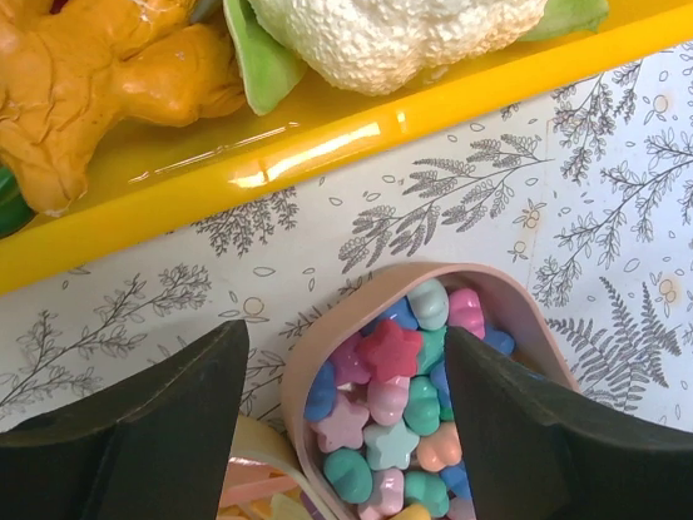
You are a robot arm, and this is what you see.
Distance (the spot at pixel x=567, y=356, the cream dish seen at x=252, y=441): 6.3 inches
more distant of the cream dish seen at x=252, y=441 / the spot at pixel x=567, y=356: The spot at pixel x=567, y=356
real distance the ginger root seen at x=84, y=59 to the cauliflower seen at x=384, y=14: 3.1 inches
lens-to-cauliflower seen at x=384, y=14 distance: 5.2 inches
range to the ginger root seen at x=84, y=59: 4.9 inches
